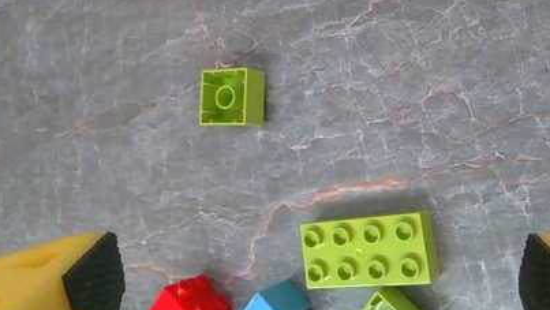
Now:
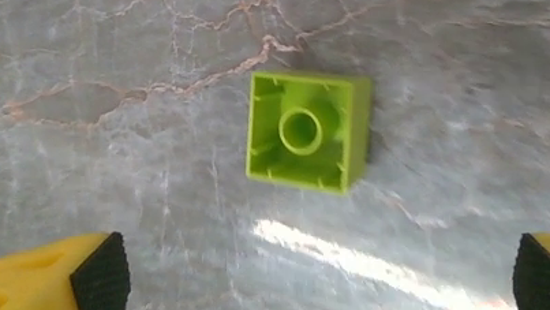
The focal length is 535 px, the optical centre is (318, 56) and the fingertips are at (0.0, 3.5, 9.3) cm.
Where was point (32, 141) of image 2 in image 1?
[90, 143]
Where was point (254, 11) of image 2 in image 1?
[211, 48]
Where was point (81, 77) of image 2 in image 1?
[120, 100]
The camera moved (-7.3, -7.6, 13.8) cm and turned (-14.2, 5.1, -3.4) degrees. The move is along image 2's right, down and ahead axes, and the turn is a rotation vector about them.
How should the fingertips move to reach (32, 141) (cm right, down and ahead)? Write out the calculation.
Match in image 1: (90, 143)
Lens distortion: small
Corrected for the turn = (90, 143) rotated by (14.2, -5.1, 3.4) degrees = (32, -5)
Shift in y = -5 − 141 = -146 px
Pixels from centre = -5 − 56 = -61 px
Depth = (focal length × move down − pixels from centre × move ahead) / shift = (535 × (-7.6) − (-61) × 13.8) / (-146) = (-4066 − (-841.8)) / (-146) = -3224.2 / (-146) = 22.1 cm
Right of the camera = (x − centre x) × depth / focal length = (32 − 318) × 22.1 / 535 = -11.8 cm
Down from the camera = (y − centre y) × depth / focal length = (141 − 56) × 22.1 / 535 = 3.5 cm
Offset = (right, down, depth) − fingertips = (-11.8, 3.5, 22.1) − (0.0, 3.5, 9.3) = (-11.8, 0.0, 12.8) cm
Is that point where the fingertips would close? no
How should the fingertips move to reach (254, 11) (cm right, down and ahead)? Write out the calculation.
Match in image 1: (211, 48)
Lens distortion: small
Corrected for the turn = (211, 48) rotated by (14.2, -5.1, 3.4) degrees = (160, -98)
Shift in y = -98 − 11 = -109 px
Pixels from centre = -98 − 56 = -154 px
Depth = (focal length × move down − pixels from centre × move ahead) / shift = (535 × (-7.6) − (-154) × 13.8) / (-109) = (-4066 − (-2125.2)) / (-109) = -1940.8 / (-109) = 17.8 cm
Right of the camera = (x − centre x) × depth / focal length = (254 − 318) × 17.8 / 535 = -2.1 cm
Down from the camera = (y − centre y) × depth / focal length = (11 − 56) × 17.8 / 535 = -1.5 cm
Offset = (right, down, depth) − fingertips = (-2.1, -1.5, 17.8) − (0.0, 3.5, 9.3) = (-2.1, -5.0, 8.5) cm
Is that point where the fingertips would close? no
